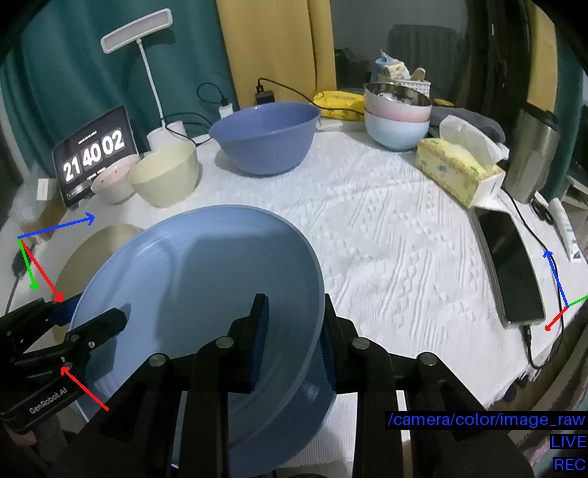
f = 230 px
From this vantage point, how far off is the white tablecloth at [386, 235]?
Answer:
22.5 centimeters
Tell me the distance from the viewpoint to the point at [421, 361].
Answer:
6.1 centimeters
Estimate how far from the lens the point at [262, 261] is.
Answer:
15.7 centimeters
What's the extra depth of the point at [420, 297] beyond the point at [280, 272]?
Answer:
2.6 centimeters
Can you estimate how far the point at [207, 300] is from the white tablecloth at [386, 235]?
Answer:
18.3 centimeters
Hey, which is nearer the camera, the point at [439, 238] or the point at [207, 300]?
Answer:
the point at [207, 300]
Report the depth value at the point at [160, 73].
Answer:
33.0 centimeters
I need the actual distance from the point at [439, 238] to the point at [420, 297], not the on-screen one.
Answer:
8.3 centimeters
